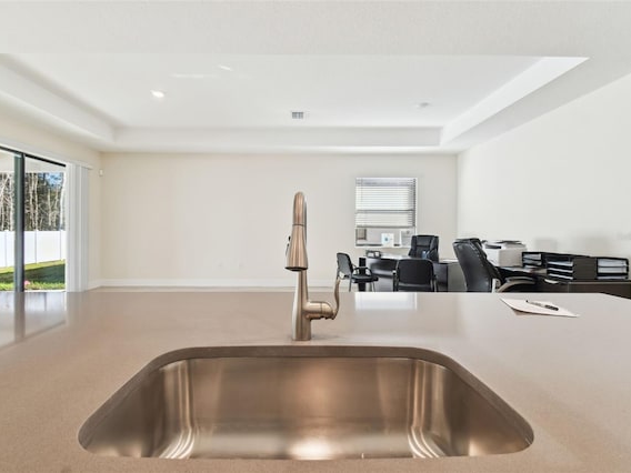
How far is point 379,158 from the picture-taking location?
7.30 metres

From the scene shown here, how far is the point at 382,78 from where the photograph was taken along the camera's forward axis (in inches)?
164

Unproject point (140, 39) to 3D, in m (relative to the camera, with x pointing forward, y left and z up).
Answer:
(2.68, 1.35, 1.52)

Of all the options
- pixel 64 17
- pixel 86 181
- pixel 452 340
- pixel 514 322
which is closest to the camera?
pixel 452 340

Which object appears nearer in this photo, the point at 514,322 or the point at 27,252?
the point at 514,322

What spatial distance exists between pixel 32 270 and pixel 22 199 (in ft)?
3.65

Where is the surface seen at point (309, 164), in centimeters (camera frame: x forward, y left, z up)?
(726, 13, 147)

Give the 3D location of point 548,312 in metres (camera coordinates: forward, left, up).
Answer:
(1.20, -0.76, -0.25)

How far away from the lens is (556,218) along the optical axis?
4.44 meters

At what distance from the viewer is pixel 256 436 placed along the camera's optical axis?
2.55 ft

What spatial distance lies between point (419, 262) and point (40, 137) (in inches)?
226

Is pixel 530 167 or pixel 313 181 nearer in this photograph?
pixel 530 167

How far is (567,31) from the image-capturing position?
2.71 metres

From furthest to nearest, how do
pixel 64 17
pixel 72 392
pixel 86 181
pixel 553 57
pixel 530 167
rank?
pixel 86 181 > pixel 530 167 > pixel 553 57 > pixel 64 17 > pixel 72 392

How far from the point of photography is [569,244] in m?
4.22

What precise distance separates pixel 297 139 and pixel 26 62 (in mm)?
3879

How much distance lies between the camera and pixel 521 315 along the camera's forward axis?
1.17m

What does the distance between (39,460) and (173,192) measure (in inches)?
288

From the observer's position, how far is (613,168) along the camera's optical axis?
12.0 ft

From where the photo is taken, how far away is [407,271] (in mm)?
4584

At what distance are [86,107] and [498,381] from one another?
616cm

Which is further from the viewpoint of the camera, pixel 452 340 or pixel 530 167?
pixel 530 167

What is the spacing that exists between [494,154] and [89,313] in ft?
20.3
